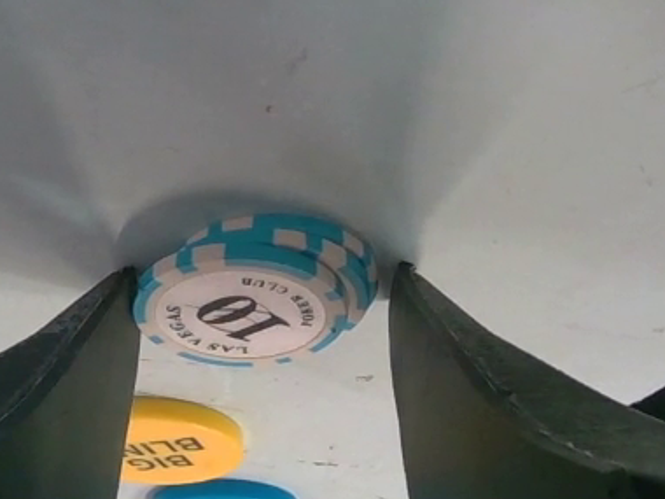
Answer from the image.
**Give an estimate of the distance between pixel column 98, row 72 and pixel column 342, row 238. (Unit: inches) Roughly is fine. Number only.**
2

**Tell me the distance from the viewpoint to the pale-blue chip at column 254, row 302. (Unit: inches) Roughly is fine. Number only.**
5

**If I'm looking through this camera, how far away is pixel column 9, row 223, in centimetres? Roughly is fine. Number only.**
13

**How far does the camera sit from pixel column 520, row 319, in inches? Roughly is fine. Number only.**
7

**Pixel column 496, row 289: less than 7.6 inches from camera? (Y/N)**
Y.

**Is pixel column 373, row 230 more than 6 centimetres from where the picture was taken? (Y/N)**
Y.

